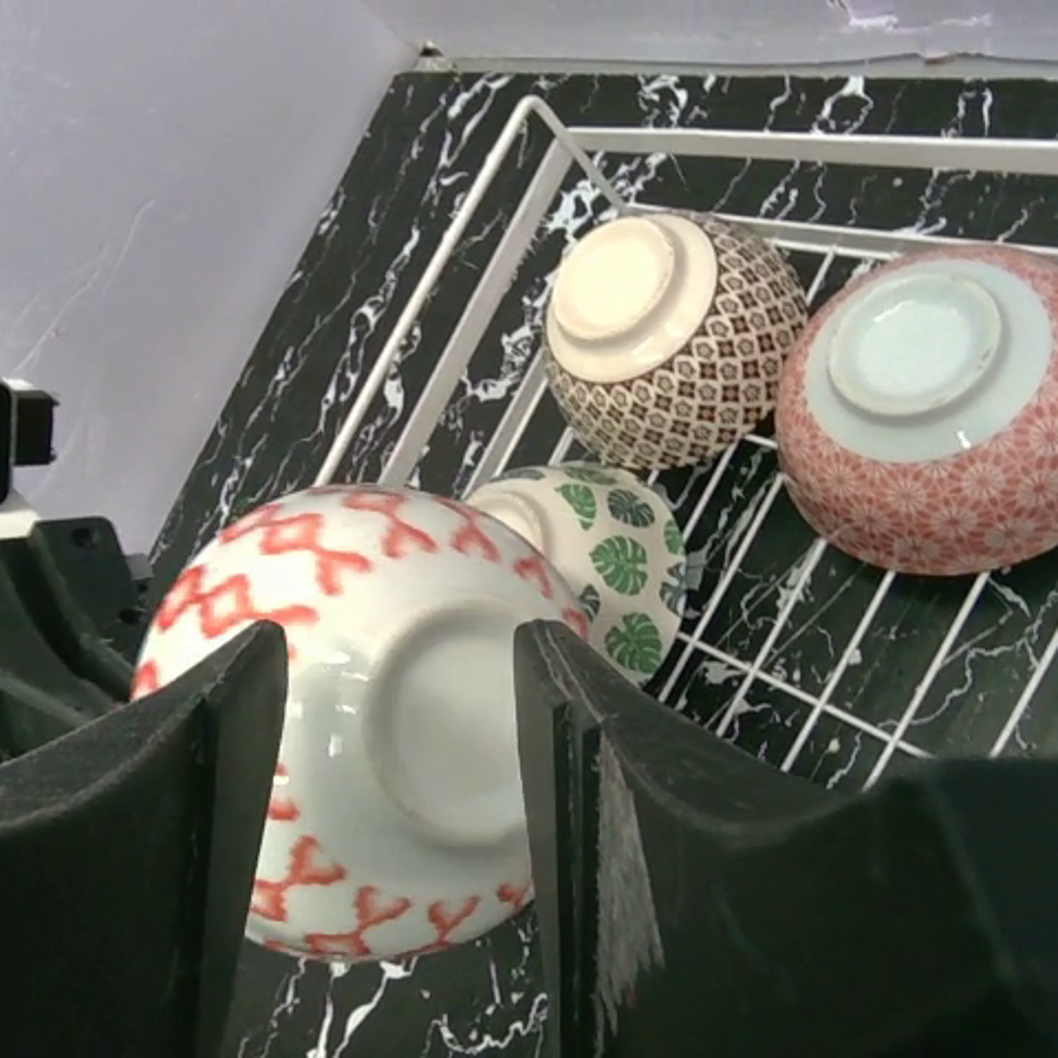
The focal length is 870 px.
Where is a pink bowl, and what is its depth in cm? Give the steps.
Position in the image: (968, 463)
Endpoints: (964, 247), (964, 574)
Size in pixels = 574 − 247 = 327 px
Physical size ≈ 10.5 cm
Depth = focal length × physical size ÷ size in pixels = 870 × 10.5 ÷ 327 = 27.9 cm
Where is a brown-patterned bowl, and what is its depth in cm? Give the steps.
Position in the image: (675, 314)
Endpoints: (675, 212), (675, 466)
Size in pixels = 466 − 212 = 254 px
Physical size ≈ 10.0 cm
Depth = focal length × physical size ÷ size in pixels = 870 × 10.0 ÷ 254 = 34.3 cm
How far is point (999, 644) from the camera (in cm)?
31.3
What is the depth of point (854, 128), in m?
0.413
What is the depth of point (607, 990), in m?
0.084
